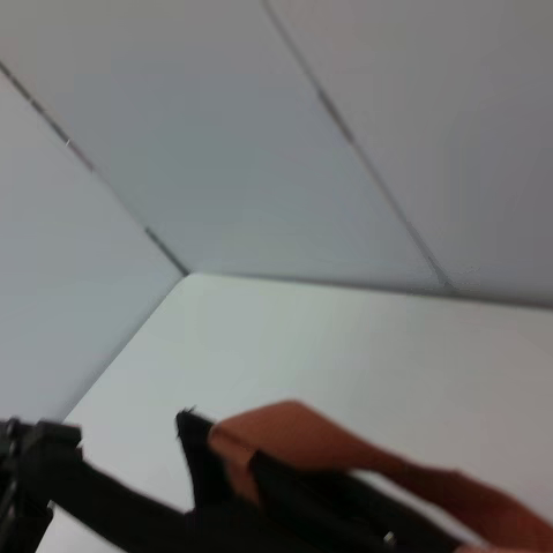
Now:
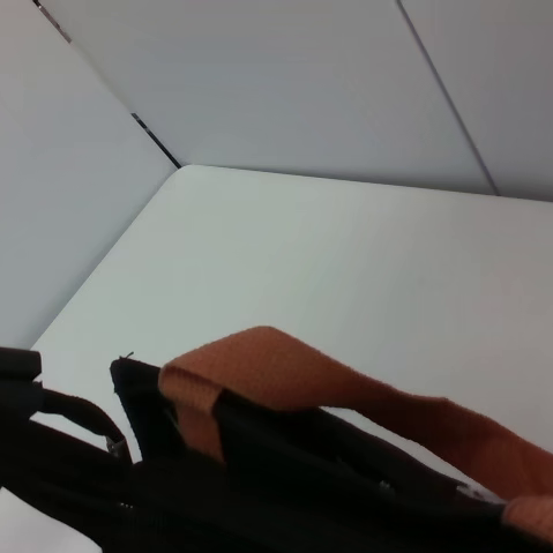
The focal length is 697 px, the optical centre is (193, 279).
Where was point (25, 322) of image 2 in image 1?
[46, 415]
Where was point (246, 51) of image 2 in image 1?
[238, 178]
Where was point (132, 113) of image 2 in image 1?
[145, 228]
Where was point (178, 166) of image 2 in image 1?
[186, 273]
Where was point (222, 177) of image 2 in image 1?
[224, 282]
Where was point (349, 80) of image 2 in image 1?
[323, 202]
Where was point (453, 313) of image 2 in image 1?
[417, 398]
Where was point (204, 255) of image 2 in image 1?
[208, 351]
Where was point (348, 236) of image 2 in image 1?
[331, 332]
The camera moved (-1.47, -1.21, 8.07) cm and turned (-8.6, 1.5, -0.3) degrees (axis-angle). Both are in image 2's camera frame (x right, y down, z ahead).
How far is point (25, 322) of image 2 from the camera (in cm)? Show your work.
Same point in image 1: (46, 415)
Lens distortion: small
Corrected for the turn = (46, 415) rotated by (8.6, -1.5, 0.3) degrees = (29, 308)
Parallax in y = 308 - 322 = -14 px
Pixels from centre = 308 - 279 = 29 px
Depth = (focal length * move down - pixels from centre * move ahead) / parallax = (697 * (-1.21) - 29 * 8.07) / (-14) = (-843.37 - 234.03) / (-14) = -1077.4 / (-14) = 77.0 cm
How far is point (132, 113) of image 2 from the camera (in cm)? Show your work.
Same point in image 1: (145, 228)
Lens distortion: small
Corrected for the turn = (145, 228) rotated by (8.6, -1.5, 0.3) degrees = (126, 120)
Parallax in y = 120 - 113 = 7 px, too small to triangulate
Depth by eye: about 77.1 cm
